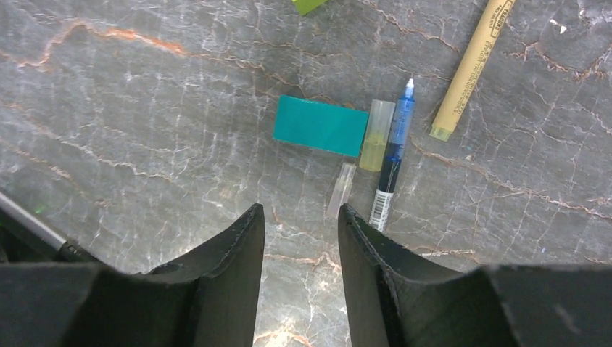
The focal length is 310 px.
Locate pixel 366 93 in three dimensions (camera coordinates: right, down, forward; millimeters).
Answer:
(34, -45, 176)

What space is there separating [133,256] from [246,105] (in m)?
0.14

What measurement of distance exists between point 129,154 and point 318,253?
143 millimetres

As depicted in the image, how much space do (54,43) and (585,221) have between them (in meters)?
0.34

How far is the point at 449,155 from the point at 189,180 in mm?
161

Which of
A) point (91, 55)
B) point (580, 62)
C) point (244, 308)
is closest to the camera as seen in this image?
point (244, 308)

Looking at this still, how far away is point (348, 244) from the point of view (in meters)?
0.11

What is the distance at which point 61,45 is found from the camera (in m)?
0.20

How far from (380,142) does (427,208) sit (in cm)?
5.0

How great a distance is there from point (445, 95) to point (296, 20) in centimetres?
9.2

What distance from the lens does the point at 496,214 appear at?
0.586ft

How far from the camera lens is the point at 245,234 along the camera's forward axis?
0.10 m

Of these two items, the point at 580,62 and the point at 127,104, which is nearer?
the point at 580,62

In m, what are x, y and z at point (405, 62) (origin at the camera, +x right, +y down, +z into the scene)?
(0.054, -0.060, 0.170)

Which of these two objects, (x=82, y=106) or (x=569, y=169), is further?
(x=82, y=106)

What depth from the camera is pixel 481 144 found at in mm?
172

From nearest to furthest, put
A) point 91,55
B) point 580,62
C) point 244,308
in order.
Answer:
point 244,308 → point 580,62 → point 91,55

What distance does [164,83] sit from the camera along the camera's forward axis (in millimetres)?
195

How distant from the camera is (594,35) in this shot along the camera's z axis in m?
0.15

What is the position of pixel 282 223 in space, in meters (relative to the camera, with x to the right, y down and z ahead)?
(-0.015, 0.032, 0.202)

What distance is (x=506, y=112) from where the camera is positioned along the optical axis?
16.7 cm

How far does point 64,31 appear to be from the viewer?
0.20 m

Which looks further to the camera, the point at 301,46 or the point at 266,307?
the point at 266,307
